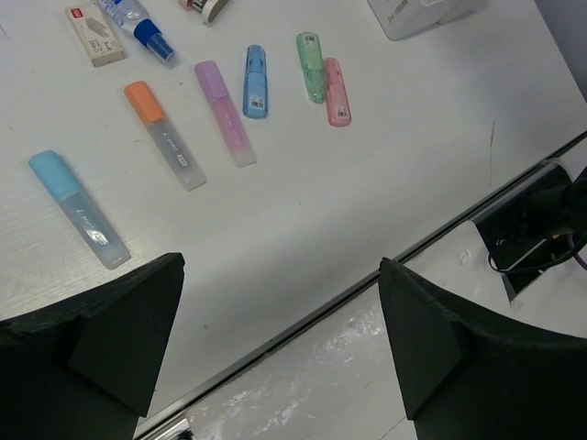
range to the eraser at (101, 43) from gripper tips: 13 inches
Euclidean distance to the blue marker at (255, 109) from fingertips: 11 inches
